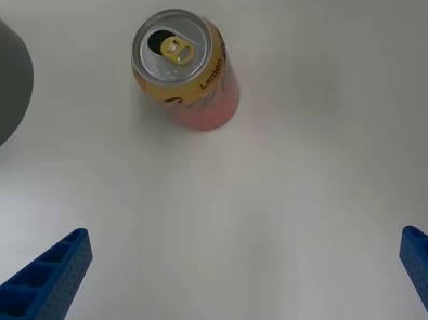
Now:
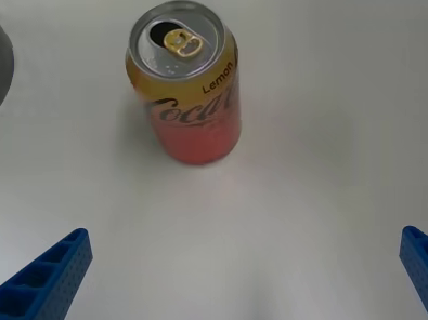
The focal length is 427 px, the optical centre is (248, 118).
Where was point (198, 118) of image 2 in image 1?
[201, 104]
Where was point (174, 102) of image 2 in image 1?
[179, 99]
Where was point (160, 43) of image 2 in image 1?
[159, 52]
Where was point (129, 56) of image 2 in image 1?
[135, 67]
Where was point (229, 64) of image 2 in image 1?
[219, 60]
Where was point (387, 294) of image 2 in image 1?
[376, 215]
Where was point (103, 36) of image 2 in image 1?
[102, 22]
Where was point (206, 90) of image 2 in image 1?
[203, 86]
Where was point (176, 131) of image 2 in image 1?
[184, 115]
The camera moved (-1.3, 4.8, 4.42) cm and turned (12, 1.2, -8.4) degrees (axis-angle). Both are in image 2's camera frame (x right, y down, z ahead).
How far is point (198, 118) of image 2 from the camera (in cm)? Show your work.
Same point in image 1: (201, 104)
Lens distortion: small
With the camera's turn undone = (201, 104) rotated by (-12, -1.2, 8.4) degrees = (187, 186)
Parallax in y = 186 - 118 = 68 px
Pixels from centre = 186 - 118 = 68 px
Depth = (focal length · move down - pixels from centre · move ahead) / parallax = (427 · 4.8 - 68 · 4.42) / 68 = (2049.6 - 300.56) / 68 = 1749.04 / 68 = 25.7 cm
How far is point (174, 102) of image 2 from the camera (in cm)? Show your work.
Same point in image 1: (179, 99)
Lens distortion: small
With the camera's turn undone = (179, 99) rotated by (-12, -1.2, 8.4) degrees = (166, 178)
Parallax in y = 178 - 102 = 76 px
Pixels from centre = 178 - 118 = 60 px
Depth = (focal length · move down - pixels from centre · move ahead) / parallax = (427 · 4.8 - 60 · 4.42) / 76 = (2049.6 - 265.2) / 76 = 1784.4 / 76 = 23.5 cm
